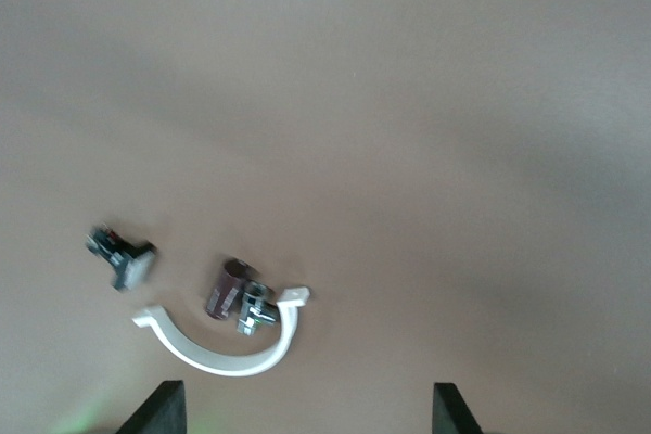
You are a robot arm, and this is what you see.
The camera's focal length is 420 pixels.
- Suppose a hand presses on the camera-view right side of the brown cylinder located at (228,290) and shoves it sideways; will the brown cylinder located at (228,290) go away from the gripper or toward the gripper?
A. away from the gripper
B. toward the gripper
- A
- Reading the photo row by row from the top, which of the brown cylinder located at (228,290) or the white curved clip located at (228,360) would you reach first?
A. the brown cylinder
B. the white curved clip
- A
